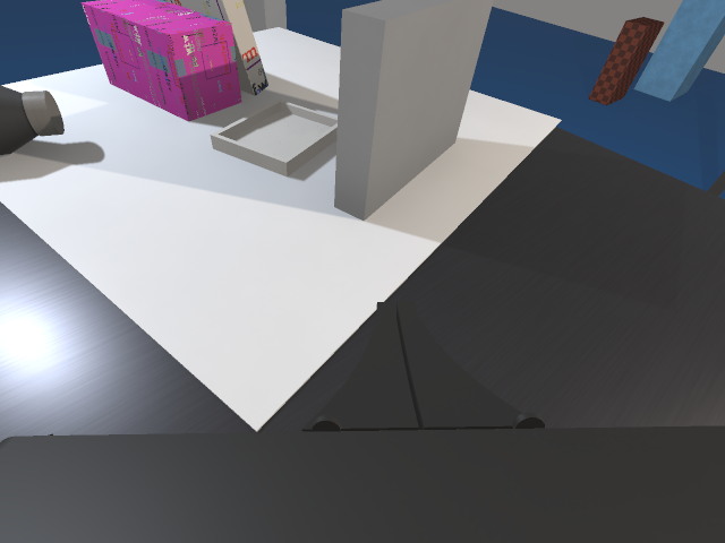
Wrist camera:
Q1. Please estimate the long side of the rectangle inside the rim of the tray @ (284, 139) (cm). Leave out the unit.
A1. 8.3

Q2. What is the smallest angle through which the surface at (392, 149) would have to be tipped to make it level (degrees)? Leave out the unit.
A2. 90

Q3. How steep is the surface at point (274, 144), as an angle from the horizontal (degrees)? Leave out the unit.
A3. 0

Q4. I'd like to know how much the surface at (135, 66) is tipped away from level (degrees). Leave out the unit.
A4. 90

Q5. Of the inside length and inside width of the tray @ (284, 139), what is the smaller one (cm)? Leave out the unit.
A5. 6.5

